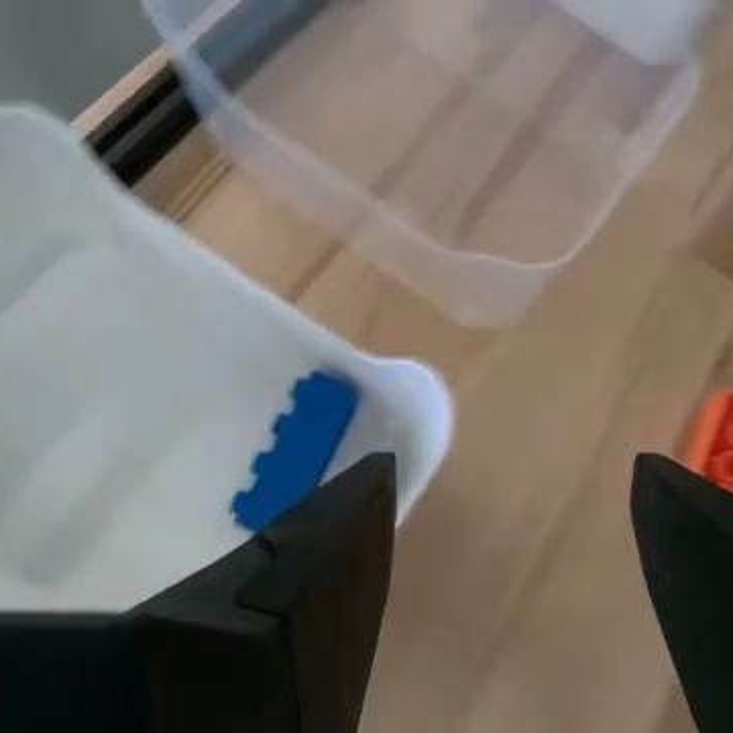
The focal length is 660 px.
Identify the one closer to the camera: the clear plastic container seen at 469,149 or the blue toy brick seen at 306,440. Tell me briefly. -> That would be the blue toy brick.
